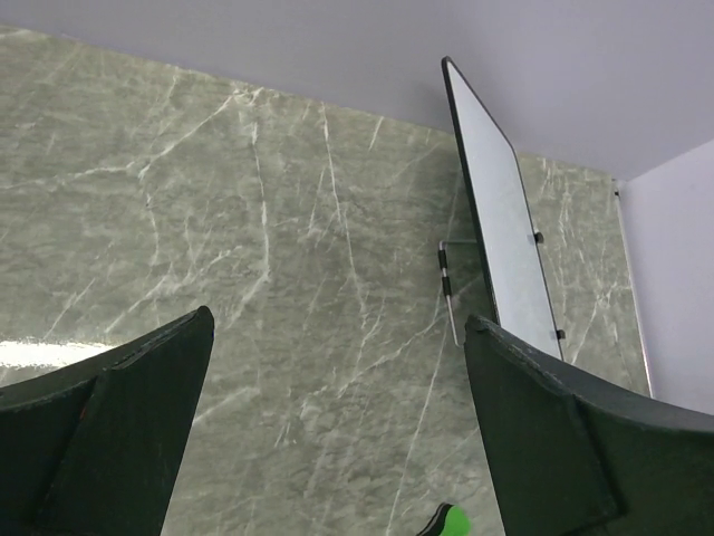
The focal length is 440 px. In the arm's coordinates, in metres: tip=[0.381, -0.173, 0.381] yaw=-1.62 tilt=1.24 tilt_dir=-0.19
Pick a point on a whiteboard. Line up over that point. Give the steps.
Whiteboard: pixel (502, 223)
Spot straight below the gripper: (217, 387)
Gap right in the image: about 0.269 m
Gap up in the image: about 0.179 m
Image right, in the arm's axes = (cos(yaw), sin(yaw)) = (cos(-1.62), sin(-1.62)) = (-0.049, -0.999)
Image up, in the arm's axes = (-sin(yaw), cos(yaw)) = (0.999, -0.049)
Move = gap right * image right + gap up * image up = 0.269 * (-0.049, -0.999) + 0.179 * (0.999, -0.049) = (0.166, -0.278) m
New position = tip + move = (0.381, -0.173) + (0.166, -0.278) = (0.547, -0.451) m
Length of the move = sqrt(0.166^2 + (-0.278)^2) = 0.324 m
Already lined up (within 0.02 m)? 0.324 >= 0.02, so no
